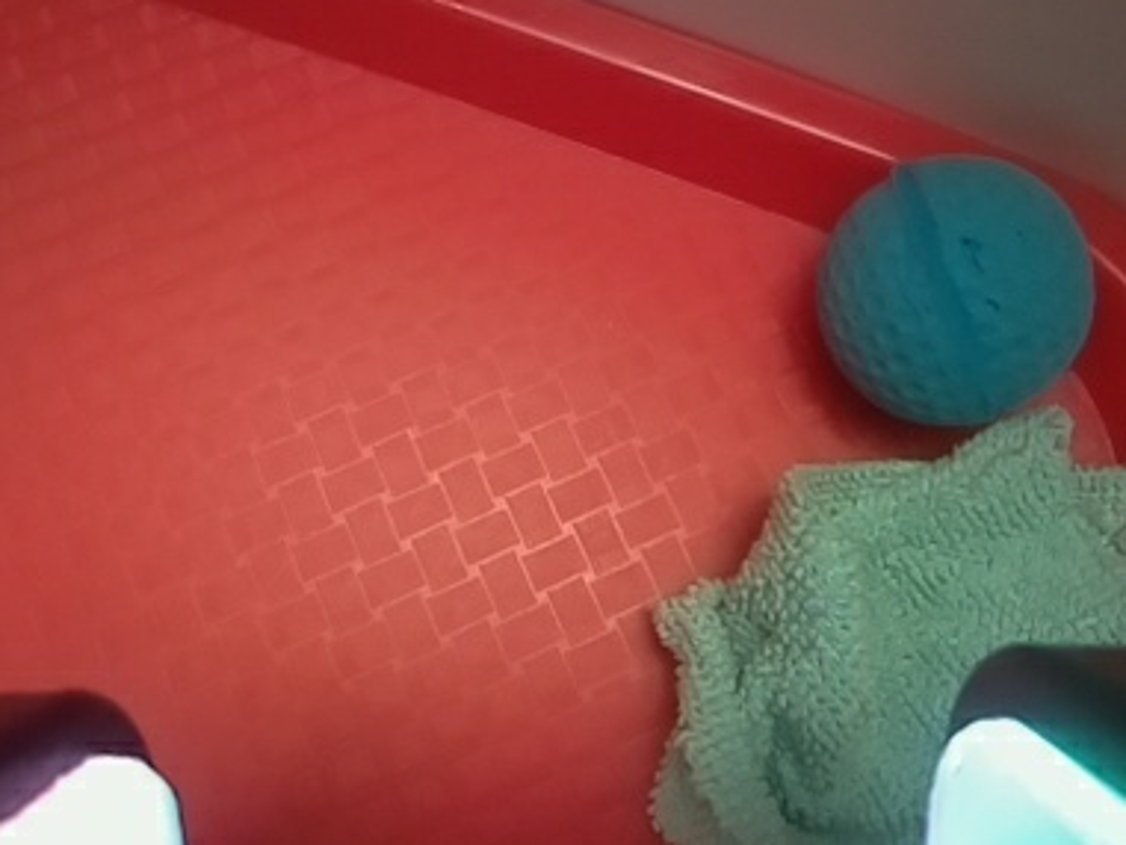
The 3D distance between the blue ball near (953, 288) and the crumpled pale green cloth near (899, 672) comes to 2 in.
